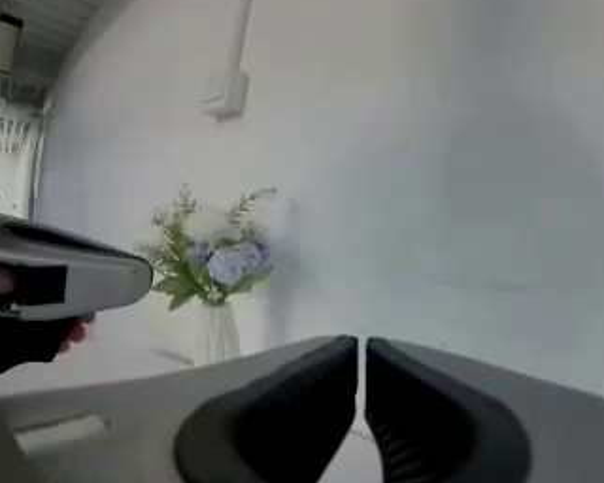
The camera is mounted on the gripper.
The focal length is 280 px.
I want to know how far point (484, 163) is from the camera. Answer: 11.1 inches
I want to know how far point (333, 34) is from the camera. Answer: 15.5 inches
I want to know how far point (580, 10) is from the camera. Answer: 6.8 inches
